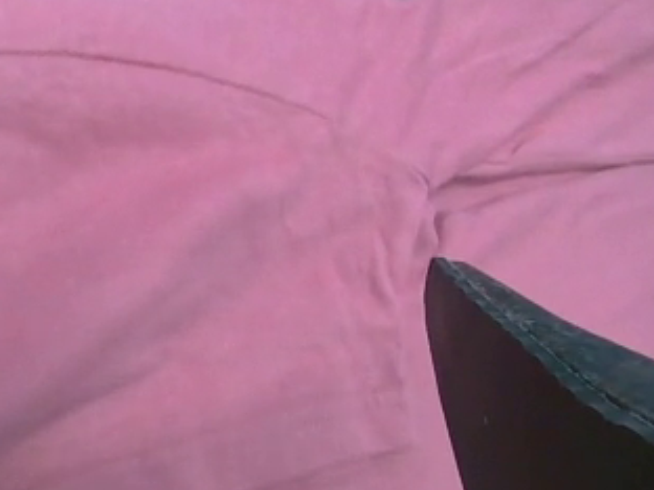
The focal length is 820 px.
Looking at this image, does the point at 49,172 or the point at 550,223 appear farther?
the point at 550,223

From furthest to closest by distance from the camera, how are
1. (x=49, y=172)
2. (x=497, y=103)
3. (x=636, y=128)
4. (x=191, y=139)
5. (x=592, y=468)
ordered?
(x=636, y=128)
(x=497, y=103)
(x=191, y=139)
(x=49, y=172)
(x=592, y=468)

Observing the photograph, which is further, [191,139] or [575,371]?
[191,139]

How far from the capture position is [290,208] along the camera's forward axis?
0.281m

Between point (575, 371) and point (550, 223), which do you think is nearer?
point (575, 371)

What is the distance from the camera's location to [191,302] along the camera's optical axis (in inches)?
10.34

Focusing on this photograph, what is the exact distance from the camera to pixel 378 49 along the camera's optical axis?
1.002ft

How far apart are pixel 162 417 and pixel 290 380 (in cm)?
4.4

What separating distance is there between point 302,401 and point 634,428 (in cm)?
19.8

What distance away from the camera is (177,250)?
0.264 metres

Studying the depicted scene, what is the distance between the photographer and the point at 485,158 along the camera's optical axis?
0.321 m

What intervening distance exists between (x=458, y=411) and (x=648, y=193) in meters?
0.244

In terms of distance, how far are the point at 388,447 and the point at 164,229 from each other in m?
0.105

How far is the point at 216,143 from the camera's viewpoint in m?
0.274

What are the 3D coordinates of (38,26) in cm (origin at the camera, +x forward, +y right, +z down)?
(23.9, -8.8, -6.7)

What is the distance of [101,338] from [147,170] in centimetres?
5.6

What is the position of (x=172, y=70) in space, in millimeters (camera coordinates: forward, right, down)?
(269, -52, -59)

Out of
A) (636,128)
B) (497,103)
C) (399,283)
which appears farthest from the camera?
(636,128)

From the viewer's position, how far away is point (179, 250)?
26.4cm

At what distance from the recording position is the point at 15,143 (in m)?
0.244

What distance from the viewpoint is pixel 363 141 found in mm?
296

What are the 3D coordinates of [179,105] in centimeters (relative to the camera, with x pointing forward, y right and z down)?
(26.9, -5.0, -4.7)

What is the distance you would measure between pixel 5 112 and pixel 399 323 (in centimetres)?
15.0
